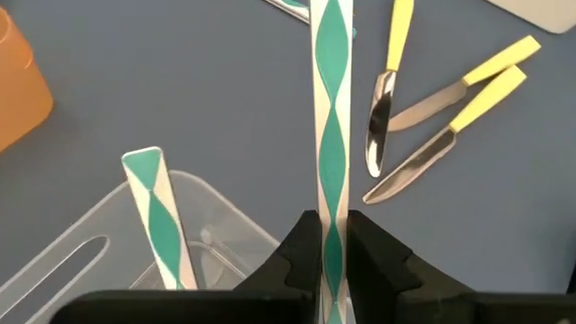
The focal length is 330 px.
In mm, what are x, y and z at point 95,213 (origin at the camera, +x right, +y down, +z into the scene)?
(-119, 32, 204)

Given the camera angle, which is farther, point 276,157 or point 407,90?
point 407,90

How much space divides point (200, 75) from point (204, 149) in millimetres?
64

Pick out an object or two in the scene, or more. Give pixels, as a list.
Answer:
- clear tray (97, 260)
- green-and-white patterned utensil (329, 115)

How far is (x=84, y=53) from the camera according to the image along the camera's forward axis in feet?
0.818

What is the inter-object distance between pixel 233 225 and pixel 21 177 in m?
0.133

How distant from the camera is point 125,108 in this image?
0.236m

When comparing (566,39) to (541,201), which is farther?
(566,39)

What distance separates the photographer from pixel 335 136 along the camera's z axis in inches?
3.24

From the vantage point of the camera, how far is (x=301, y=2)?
31.1 cm

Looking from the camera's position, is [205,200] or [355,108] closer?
[205,200]

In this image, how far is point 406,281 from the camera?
0.061 meters

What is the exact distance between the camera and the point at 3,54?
0.173m

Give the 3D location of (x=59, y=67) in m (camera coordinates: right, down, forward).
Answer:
(-0.165, -0.068, 0.241)

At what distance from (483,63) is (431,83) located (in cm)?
6.3

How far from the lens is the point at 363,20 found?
1.035ft

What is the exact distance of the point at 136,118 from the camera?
0.235 meters

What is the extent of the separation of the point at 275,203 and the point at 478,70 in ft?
0.775
